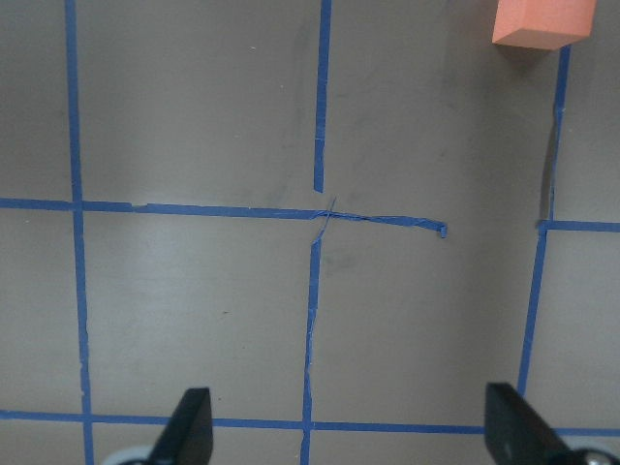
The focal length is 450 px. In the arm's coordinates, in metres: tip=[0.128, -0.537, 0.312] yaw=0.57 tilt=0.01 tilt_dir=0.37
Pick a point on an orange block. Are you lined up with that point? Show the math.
Orange block: pixel (547, 24)
Going straight down, the gripper lands at: (322, 257)
Gap right in the picture ~ 0.194 m
Gap up in the picture ~ 0.205 m
Picture right, in the arm's axes = (cos(yaw), sin(yaw)) = (cos(0.57), sin(0.57)) = (0.842, 0.540)
Picture up, in the arm's axes = (-sin(yaw), cos(yaw)) = (-0.540, 0.842)
Move = gap right * picture right + gap up * picture up = 0.194 * (0.842, 0.540) + 0.205 * (-0.540, 0.842) = (0.053, 0.277) m
Goal = tip + move = (0.128, -0.537) + (0.053, 0.277) = (0.181, -0.260) m
Distance to move = sqrt(0.053**2 + 0.277**2) = 0.282 m
Lined up (within 0.02 m)? 0.282 >= 0.02, so no
